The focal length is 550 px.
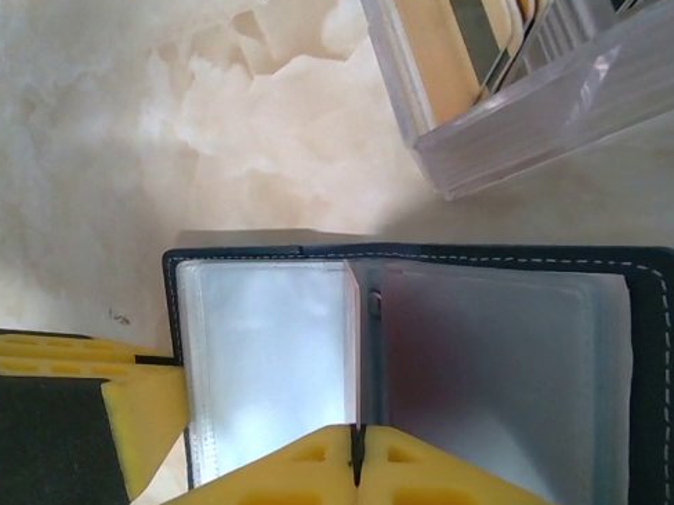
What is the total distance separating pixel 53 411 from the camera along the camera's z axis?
138 millimetres

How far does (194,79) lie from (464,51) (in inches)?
4.64

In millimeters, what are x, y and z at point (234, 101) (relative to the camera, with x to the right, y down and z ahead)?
(-32, -48, 173)

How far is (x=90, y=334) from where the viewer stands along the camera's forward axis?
230mm

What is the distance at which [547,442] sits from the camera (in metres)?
0.111

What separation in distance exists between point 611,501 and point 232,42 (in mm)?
159

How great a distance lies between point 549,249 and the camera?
112 mm

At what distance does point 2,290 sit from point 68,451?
16.7 cm

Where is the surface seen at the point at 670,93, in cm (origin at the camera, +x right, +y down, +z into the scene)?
(6.5, -3.1, 10.3)

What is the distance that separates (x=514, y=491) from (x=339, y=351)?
0.080 meters

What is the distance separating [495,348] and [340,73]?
8.4 cm

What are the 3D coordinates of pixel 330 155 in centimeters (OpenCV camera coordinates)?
(-0.2, -2.7, 15.3)

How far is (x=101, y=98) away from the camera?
0.213 metres

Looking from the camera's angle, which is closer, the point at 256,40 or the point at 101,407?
the point at 101,407

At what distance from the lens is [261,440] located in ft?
0.535

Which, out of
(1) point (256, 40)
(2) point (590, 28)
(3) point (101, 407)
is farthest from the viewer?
(1) point (256, 40)

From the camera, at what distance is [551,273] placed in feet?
0.363

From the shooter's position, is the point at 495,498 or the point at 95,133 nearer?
the point at 495,498

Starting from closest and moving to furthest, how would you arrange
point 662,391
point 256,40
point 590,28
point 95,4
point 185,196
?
point 590,28, point 662,391, point 256,40, point 185,196, point 95,4

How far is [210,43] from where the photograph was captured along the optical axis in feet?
0.580

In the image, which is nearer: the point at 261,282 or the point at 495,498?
the point at 495,498

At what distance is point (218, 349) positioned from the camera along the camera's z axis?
0.168m

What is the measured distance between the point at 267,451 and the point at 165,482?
70mm
